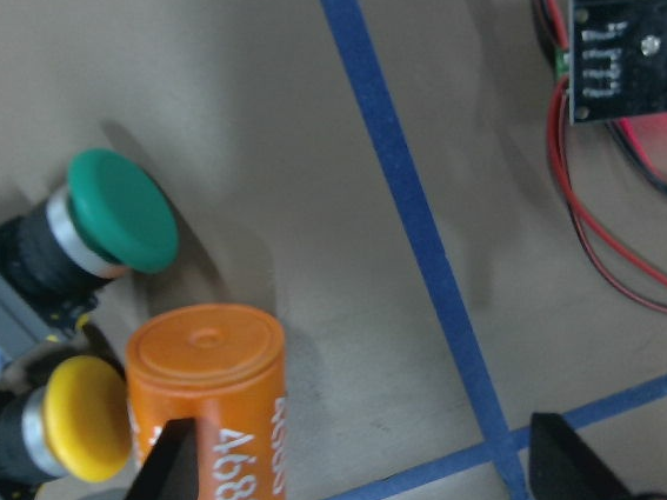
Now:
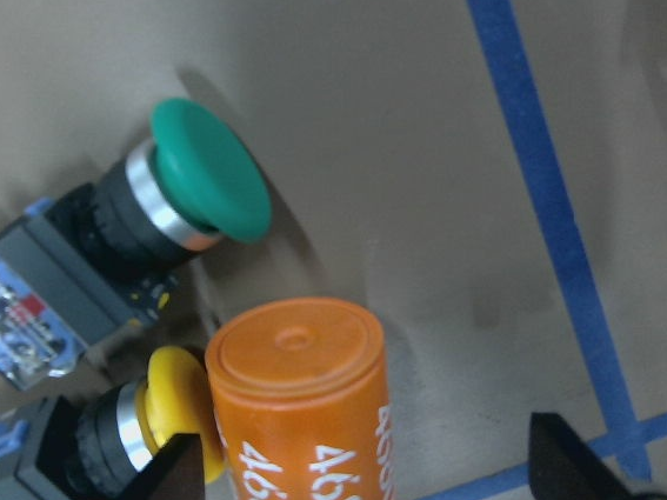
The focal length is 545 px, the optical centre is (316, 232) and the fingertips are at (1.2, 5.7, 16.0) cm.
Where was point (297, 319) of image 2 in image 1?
[209, 322]
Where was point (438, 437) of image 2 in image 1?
[335, 443]
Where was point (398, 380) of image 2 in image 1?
[298, 393]
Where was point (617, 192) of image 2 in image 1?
[479, 232]
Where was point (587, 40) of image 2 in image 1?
[448, 108]
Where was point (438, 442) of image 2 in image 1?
[335, 448]
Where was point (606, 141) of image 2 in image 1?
[468, 190]
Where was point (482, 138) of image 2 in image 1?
[364, 185]
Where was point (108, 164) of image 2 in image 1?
[37, 199]
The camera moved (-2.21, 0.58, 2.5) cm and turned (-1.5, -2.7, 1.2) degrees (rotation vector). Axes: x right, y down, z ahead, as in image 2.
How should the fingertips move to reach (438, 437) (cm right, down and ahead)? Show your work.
Same point in image 1: (335, 443)
Lens distortion: small
Without the rotation = (335, 443) rotated by (1.5, 2.7, -1.2) degrees = (365, 427)
Disparity in x = 365 - 438 = -73 px
Pixels from centre = 365 - 316 = 49 px
Depth = (focal length * move right - pixels from centre * move ahead) / disparity = (545 * (-2.21) - 49 * 2.5) / (-73) = (-1204.45 - 122.5) / (-73) = -1326.95 / (-73) = 18.2 cm
Right of the camera = (x - centre x) * depth / focal length = (438 - 316) * 18.2 / 545 = 4.1 cm
Down from the camera = (y - centre y) * depth / focal length = (437 - 232) * 18.2 / 545 = 6.8 cm
Offset = (right, down, depth) - fingertips = (4.1, 6.8, 18.2) - (1.2, 5.7, 16.0) = (2.9, 1.1, 2.2) cm
Is that point where the fingertips would close? no
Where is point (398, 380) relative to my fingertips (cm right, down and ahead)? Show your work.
Same point in image 1: (298, 393)
Lens distortion: small
Without the rotation = (298, 393) rotated by (1.5, 2.7, -1.2) degrees = (327, 378)
Disparity in x = 327 - 398 = -71 px
Pixels from centre = 327 - 316 = 11 px
Depth = (focal length * move right - pixels from centre * move ahead) / disparity = (545 * (-2.21) - 11 * 2.5) / (-71) = (-1204.45 - 27.5) / (-71) = -1231.95 / (-71) = 17.4 cm
Right of the camera = (x - centre x) * depth / focal length = (398 - 316) * 17.4 / 545 = 2.6 cm
Down from the camera = (y - centre y) * depth / focal length = (380 - 232) * 17.4 / 545 = 4.7 cm
Offset = (right, down, depth) - fingertips = (2.6, 4.7, 17.4) - (1.2, 5.7, 16.0) = (1.4, -1.0, 1.4) cm
Is that point where the fingertips would close? maybe
